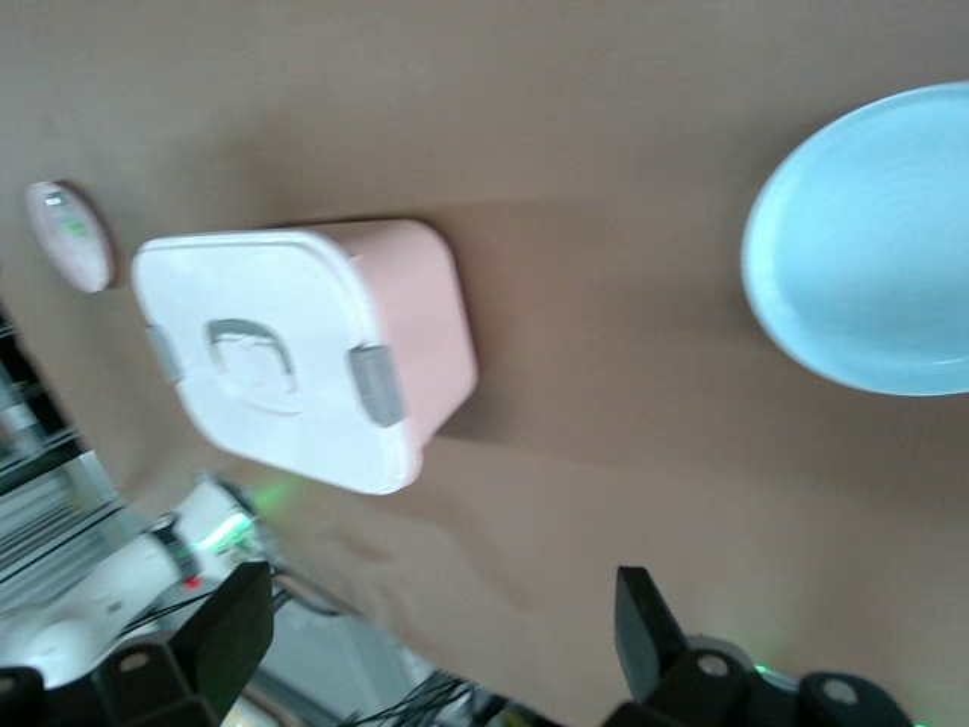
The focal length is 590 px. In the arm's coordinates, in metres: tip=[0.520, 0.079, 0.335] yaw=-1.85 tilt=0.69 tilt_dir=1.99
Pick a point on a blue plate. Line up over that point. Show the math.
Blue plate: pixel (872, 244)
Where the gripper would land: (723, 239)
Gap right in the image ≈ 0.089 m
Gap up in the image ≈ 0.014 m
Image right, in the arm's axes = (cos(yaw), sin(yaw)) = (cos(-1.85), sin(-1.85)) = (-0.276, -0.961)
Image up, in the arm's axes = (-sin(yaw), cos(yaw)) = (0.961, -0.276)
Move = gap right * image right + gap up * image up = 0.089 * (-0.276, -0.961) + 0.014 * (0.961, -0.276) = (-0.011, -0.089) m
Target = tip + move = (0.520, 0.079) + (-0.011, -0.089) = (0.509, -0.010) m
Length of the move = sqrt((-0.011)^2 + (-0.089)^2) = 0.090 m
Lined up to begin with (within 0.02 m)? 0.090 >= 0.02, so no
